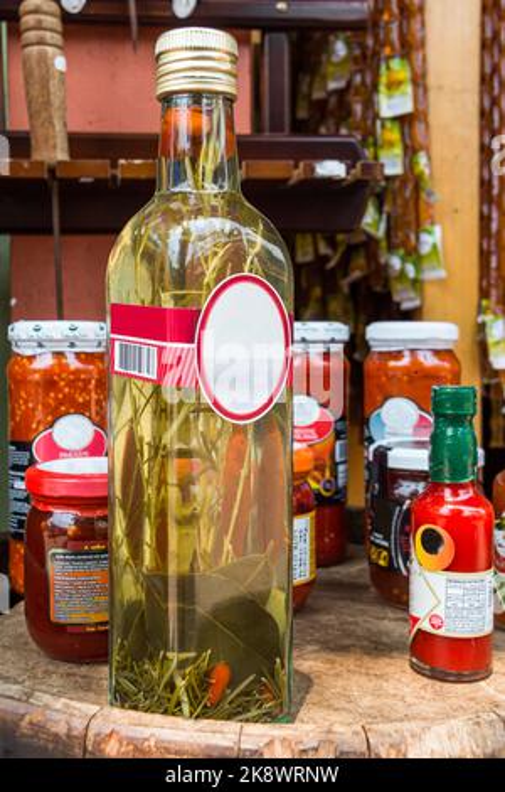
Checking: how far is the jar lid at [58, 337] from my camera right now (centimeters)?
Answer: 79.9
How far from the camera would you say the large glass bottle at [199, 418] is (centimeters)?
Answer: 57.1
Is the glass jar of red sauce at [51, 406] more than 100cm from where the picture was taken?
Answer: no
